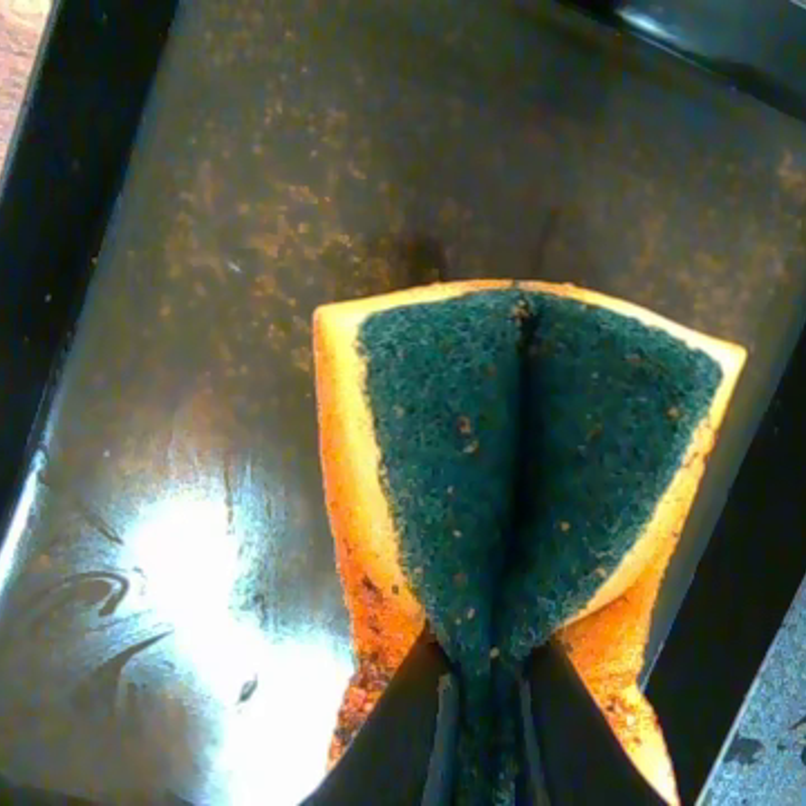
the wet small tray seen at (287, 155) left or right of hand: Left.
the sponge in-plane TCP correction: 5 millimetres to the right, 34 millimetres up.
Wrist camera up/down from the tool axis toward the wet small tray seen at (287, 155): Up.
gripper advance to level with the wet small tray seen at (287, 155): 111 millimetres.
